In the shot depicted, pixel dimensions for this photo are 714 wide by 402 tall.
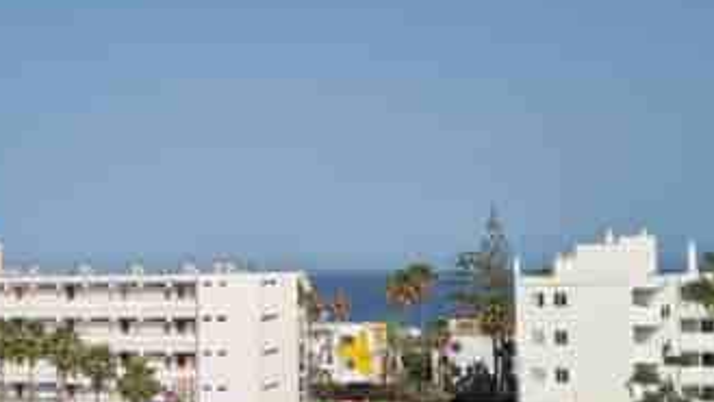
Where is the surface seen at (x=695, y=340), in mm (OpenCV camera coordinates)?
(19489, 8061, 76005)

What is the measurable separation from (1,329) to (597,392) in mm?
34970

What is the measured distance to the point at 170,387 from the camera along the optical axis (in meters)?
78.4

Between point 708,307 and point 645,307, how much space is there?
45.7 m

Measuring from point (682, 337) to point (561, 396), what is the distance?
7935mm

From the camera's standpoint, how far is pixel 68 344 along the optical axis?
72789mm

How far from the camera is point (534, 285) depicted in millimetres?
76068

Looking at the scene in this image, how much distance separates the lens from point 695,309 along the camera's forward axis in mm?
76313

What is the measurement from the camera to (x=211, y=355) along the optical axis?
78624 millimetres

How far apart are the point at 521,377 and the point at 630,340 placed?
6490 millimetres

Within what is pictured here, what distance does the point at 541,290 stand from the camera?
249 ft

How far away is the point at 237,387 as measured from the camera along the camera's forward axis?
258 ft

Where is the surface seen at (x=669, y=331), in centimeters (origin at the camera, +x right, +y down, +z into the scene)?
(1809, 760, 7636)

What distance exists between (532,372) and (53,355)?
2772 centimetres

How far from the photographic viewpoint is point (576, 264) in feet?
256

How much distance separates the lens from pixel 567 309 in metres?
75.5

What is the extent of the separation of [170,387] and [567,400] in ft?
78.0

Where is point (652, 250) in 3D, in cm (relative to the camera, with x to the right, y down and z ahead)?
(1768, 304, 7910)
